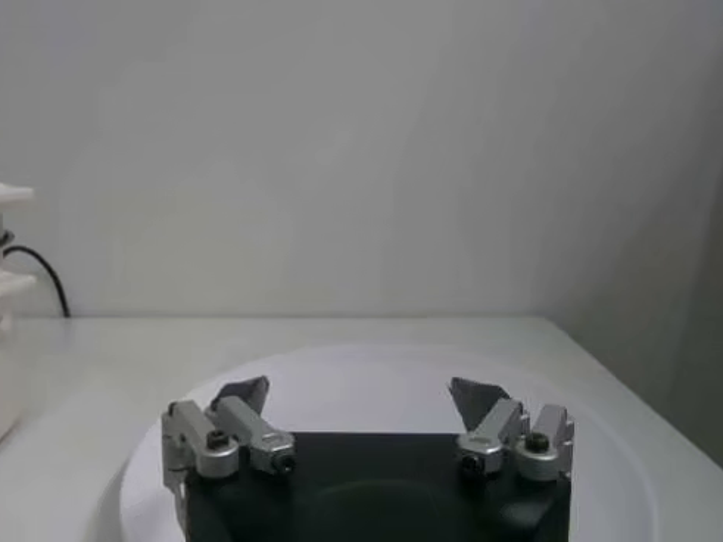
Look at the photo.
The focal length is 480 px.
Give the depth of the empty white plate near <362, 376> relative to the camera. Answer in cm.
43.1 cm.
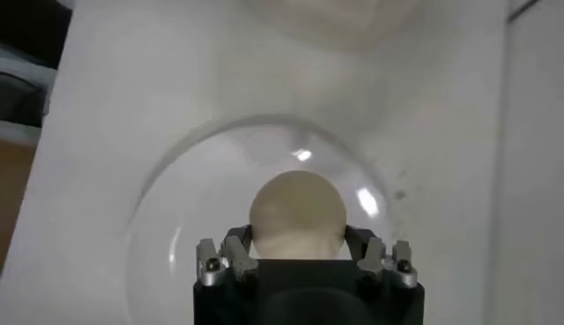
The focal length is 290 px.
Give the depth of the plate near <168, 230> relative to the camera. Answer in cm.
35.5 cm.
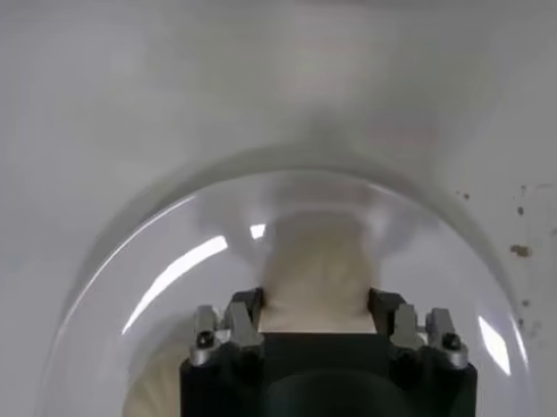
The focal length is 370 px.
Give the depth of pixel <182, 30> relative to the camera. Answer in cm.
27.2 cm.
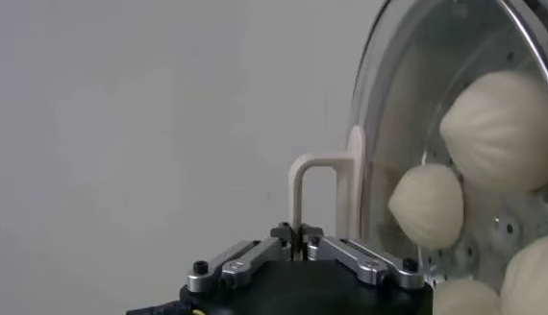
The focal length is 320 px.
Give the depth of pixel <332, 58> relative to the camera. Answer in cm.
48.9 cm.
